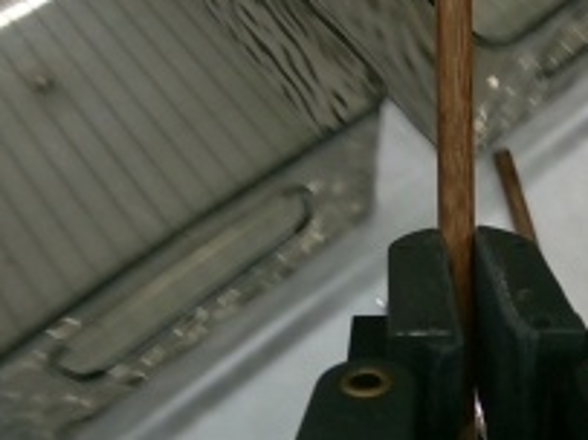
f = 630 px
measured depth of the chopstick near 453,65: 9.1 cm
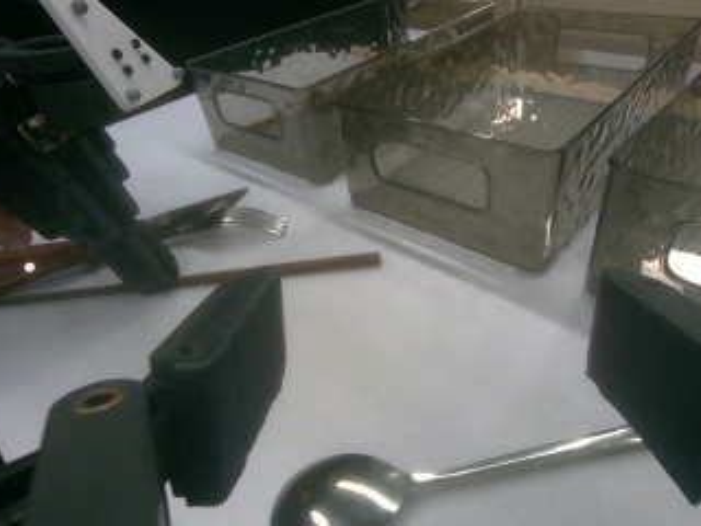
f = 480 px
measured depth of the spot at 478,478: 18.0 cm
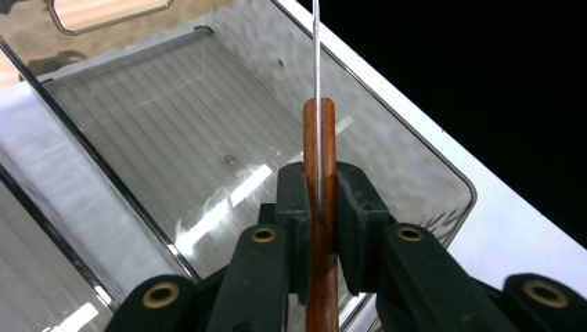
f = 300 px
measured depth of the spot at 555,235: 28.9 cm
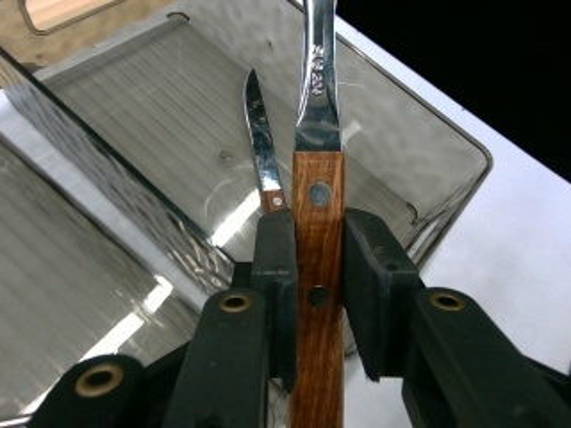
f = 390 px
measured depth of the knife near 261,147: 27.2 cm
